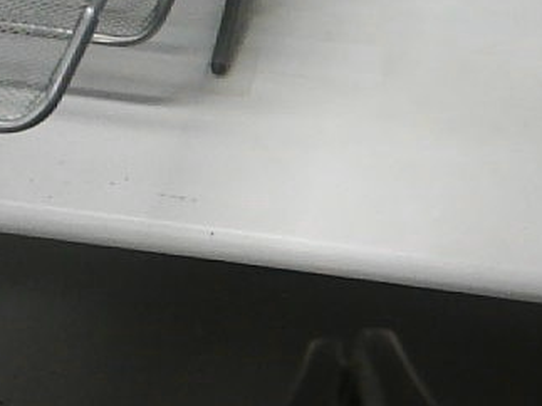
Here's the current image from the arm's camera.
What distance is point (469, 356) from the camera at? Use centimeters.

99.7

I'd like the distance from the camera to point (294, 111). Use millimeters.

481

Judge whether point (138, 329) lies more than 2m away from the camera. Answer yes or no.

no

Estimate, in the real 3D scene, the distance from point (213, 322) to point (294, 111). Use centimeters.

69.1

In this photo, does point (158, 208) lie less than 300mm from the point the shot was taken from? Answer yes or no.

no

